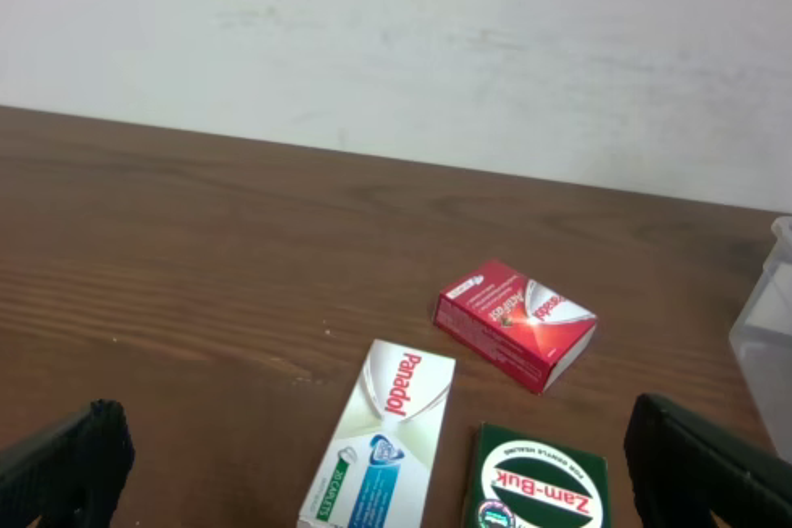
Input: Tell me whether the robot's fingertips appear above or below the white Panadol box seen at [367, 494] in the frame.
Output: Above
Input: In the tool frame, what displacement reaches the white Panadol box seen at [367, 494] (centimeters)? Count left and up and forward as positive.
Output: (-0.1, -13.1, 8.7)
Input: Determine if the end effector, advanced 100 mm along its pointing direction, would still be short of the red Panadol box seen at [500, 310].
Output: Yes
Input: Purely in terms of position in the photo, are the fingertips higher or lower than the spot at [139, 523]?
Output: Higher
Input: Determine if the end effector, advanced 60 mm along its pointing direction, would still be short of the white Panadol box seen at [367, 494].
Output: Yes
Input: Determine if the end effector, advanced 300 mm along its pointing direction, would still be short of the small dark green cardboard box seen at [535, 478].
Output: No
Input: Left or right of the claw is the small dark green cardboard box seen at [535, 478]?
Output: right
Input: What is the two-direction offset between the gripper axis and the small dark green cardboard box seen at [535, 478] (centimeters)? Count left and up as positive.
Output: (-8.2, -14.1)
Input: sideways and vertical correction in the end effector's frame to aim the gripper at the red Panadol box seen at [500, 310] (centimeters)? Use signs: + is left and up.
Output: (-8.9, -12.3)
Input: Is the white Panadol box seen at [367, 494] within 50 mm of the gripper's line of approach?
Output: No
